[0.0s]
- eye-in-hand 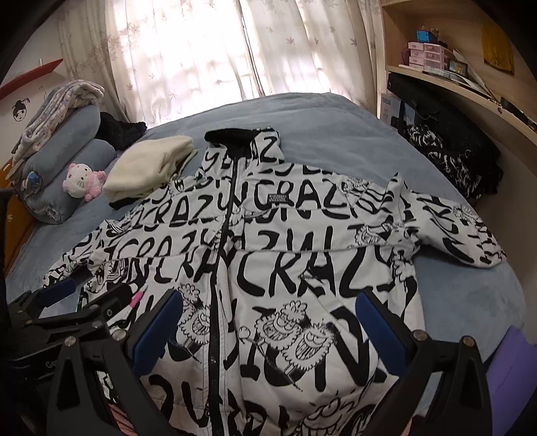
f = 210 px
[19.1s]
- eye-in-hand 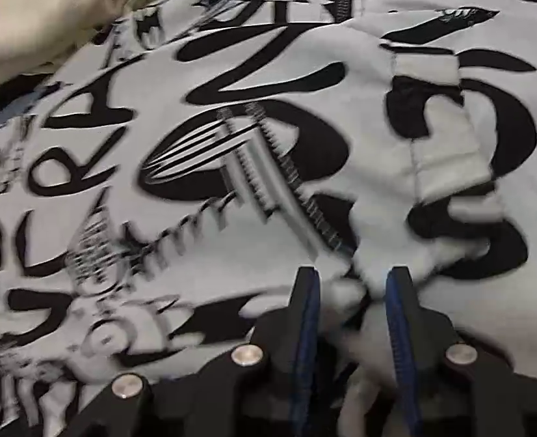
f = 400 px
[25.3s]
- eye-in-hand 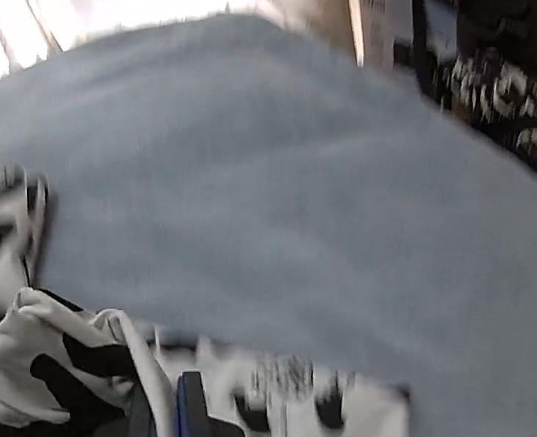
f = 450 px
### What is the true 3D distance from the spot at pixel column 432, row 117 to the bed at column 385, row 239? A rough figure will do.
Around 23 cm

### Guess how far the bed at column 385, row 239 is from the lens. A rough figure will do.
Around 34 cm

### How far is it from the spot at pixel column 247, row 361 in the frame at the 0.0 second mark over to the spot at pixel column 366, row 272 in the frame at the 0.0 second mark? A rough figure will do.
Around 20 cm

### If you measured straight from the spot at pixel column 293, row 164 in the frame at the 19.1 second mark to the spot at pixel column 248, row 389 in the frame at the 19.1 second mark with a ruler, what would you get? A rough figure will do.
Around 10 cm

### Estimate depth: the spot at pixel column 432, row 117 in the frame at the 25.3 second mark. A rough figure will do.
Around 50 cm

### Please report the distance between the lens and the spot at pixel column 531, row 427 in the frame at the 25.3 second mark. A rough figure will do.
Around 20 cm

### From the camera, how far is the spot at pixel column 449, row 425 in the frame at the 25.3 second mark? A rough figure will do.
Around 22 cm

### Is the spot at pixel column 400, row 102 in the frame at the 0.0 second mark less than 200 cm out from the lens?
Yes

